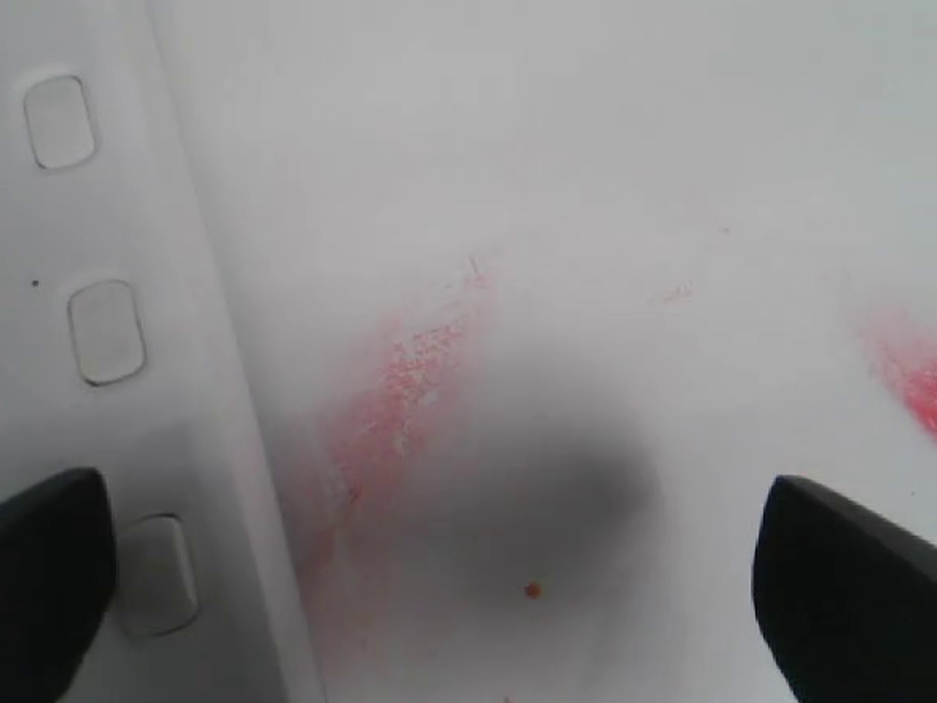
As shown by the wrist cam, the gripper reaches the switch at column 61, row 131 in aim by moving up.
